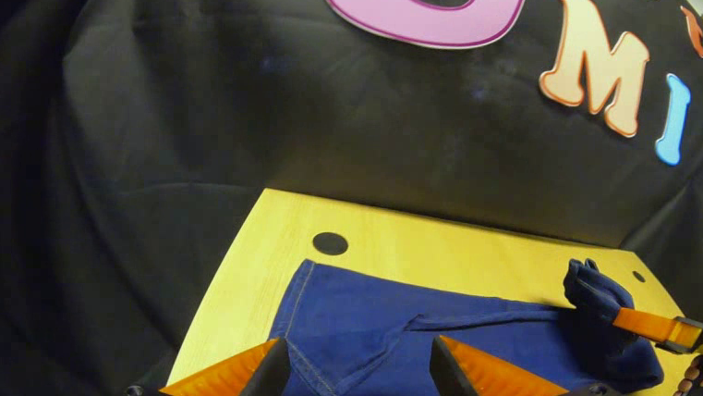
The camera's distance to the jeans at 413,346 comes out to thirty centimetres.
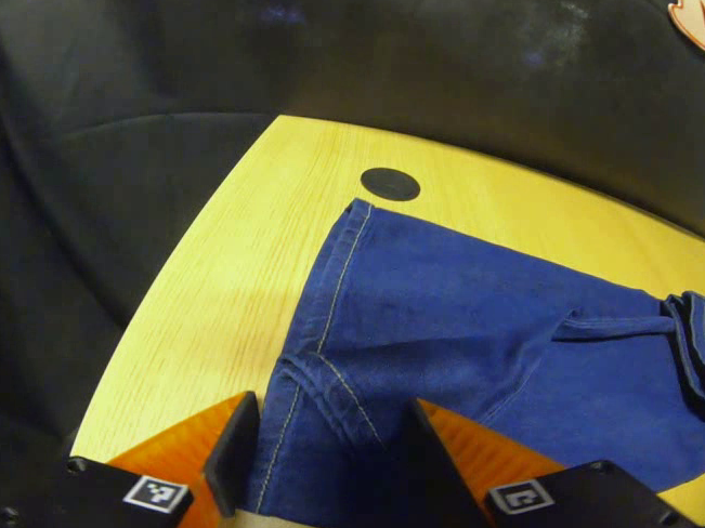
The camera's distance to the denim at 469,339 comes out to nineteen centimetres.
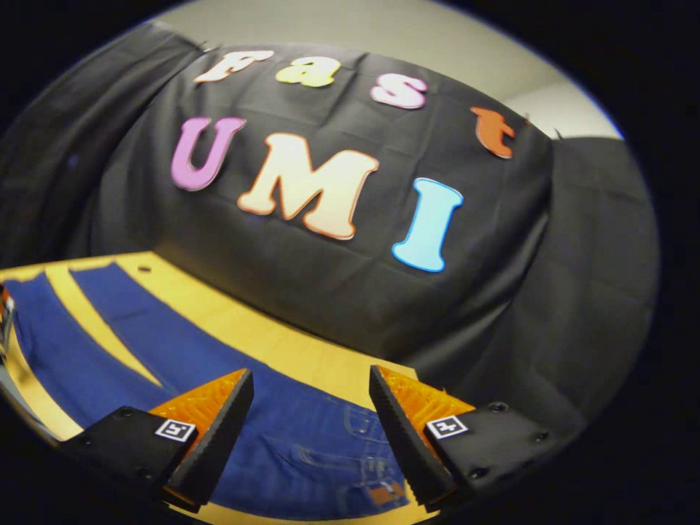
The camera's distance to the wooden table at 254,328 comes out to fifty-six centimetres.
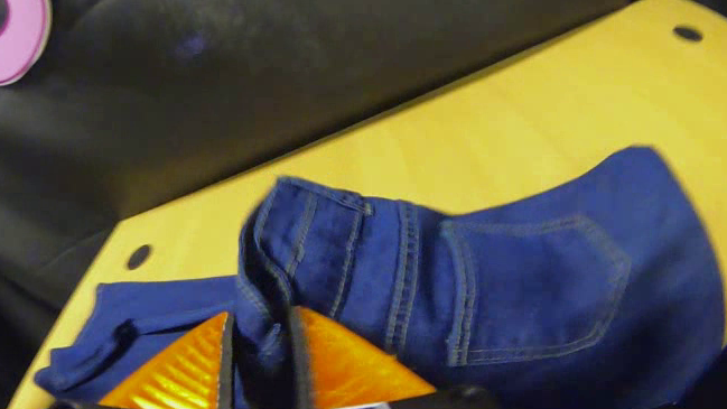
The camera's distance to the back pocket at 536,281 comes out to nineteen centimetres.
